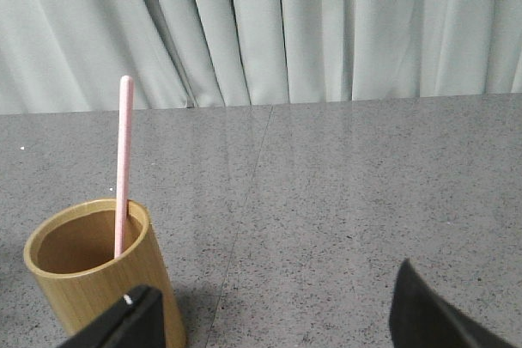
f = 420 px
**Which way must you shift to be aligned with the cup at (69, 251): left or right?**
left

**How far is the cup in front of your fingers, counting only the gripper's forward direction?**
18.3 cm

